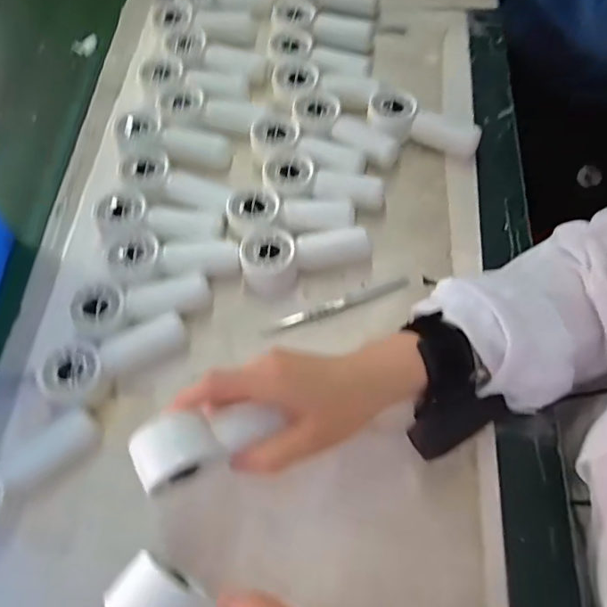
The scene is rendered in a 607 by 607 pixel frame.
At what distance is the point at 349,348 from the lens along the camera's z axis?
0.435m

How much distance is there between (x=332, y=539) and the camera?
372 millimetres

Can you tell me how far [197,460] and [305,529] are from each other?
0.399 ft

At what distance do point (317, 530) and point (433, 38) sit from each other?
1.727 feet

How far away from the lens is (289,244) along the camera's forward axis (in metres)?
0.446

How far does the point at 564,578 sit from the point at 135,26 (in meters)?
0.696

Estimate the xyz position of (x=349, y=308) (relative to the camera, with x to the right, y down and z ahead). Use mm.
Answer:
(40, 4, 441)

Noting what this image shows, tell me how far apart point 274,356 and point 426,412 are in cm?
11.8

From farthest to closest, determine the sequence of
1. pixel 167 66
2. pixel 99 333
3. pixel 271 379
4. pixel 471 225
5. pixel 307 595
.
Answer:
pixel 167 66 → pixel 471 225 → pixel 99 333 → pixel 307 595 → pixel 271 379

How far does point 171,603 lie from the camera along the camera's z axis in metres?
0.280

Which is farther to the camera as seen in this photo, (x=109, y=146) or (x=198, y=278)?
(x=109, y=146)

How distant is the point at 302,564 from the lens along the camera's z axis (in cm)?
36.7

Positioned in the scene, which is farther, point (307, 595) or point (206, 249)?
point (206, 249)

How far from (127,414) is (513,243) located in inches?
14.06

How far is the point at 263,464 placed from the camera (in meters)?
0.323

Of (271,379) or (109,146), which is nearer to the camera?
(271,379)

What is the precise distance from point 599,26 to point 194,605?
637 millimetres

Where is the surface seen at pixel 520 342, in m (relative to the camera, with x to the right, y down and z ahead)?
(0.144, 0.026, 0.341)

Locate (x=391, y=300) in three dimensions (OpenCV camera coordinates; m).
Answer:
(0.075, -0.002, 0.442)

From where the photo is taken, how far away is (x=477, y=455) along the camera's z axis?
1.253 ft

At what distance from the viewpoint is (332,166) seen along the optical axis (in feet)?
1.585

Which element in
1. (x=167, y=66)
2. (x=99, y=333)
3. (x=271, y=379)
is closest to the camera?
(x=271, y=379)

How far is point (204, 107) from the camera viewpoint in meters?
0.521
